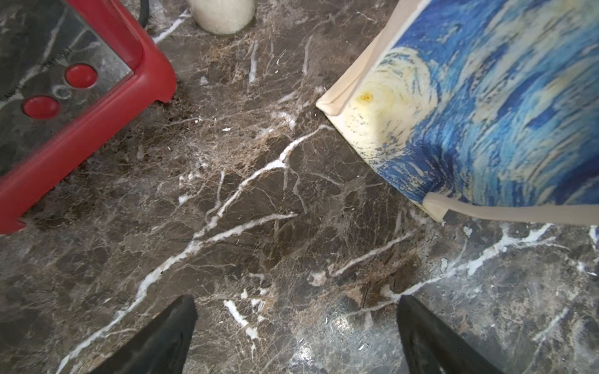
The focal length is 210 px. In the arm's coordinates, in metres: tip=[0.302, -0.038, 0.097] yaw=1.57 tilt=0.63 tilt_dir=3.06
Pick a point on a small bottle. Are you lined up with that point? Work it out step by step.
Small bottle: at (221, 16)
Spot straight below the gripper: (291, 265)
Gap right in the picture: about -0.063 m
Gap up in the picture: about 0.204 m
Picture right, in the arm's axes = (cos(yaw), sin(yaw)) = (cos(1.57), sin(1.57)) = (0.001, 1.000)
Picture up, in the arm's axes = (-sin(yaw), cos(yaw)) = (-1.000, 0.001)
Move = gap right * picture right + gap up * picture up = -0.063 * (0.001, 1.000) + 0.204 * (-1.000, 0.001) = (-0.204, -0.063) m
New position = tip + move = (0.302, -0.038) + (-0.204, -0.063) = (0.098, -0.101) m
Length of the move = sqrt((-0.204)^2 + (-0.063)^2) = 0.214 m
Lined up (within 0.02 m)? 0.214 >= 0.02, so no
